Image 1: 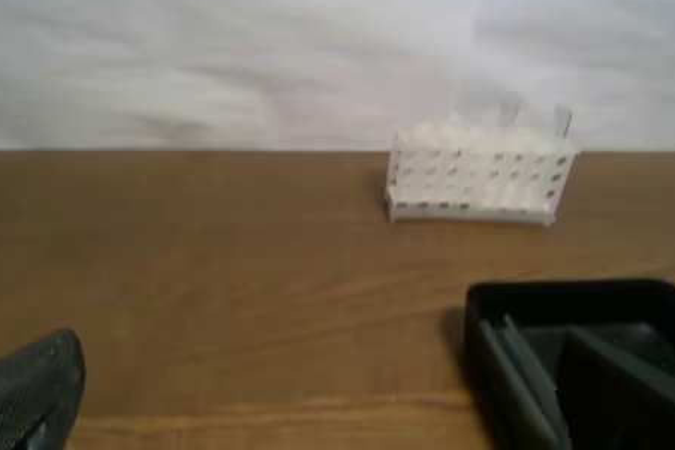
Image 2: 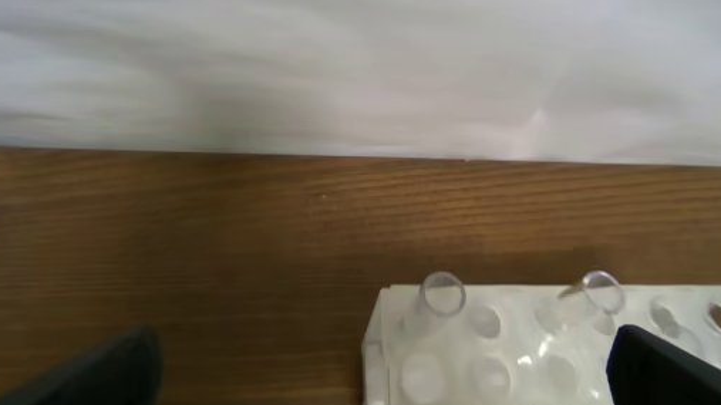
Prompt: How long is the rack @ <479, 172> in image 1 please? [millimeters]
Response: 185

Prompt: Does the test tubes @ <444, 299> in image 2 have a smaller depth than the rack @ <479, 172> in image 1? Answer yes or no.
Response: Yes.

